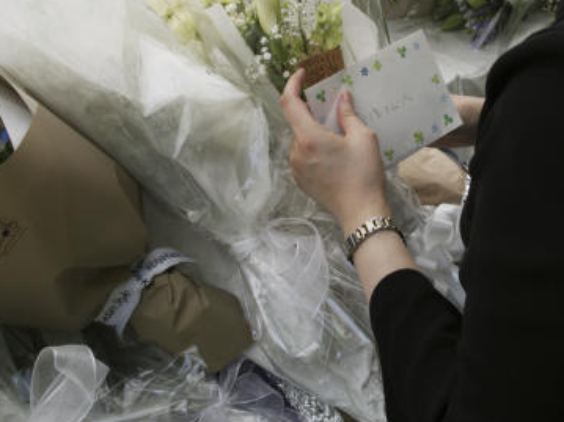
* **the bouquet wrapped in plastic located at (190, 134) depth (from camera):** 37.9 inches
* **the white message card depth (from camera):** 39.3 inches
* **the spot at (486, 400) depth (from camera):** 29.3 inches
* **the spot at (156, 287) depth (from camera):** 39.5 inches
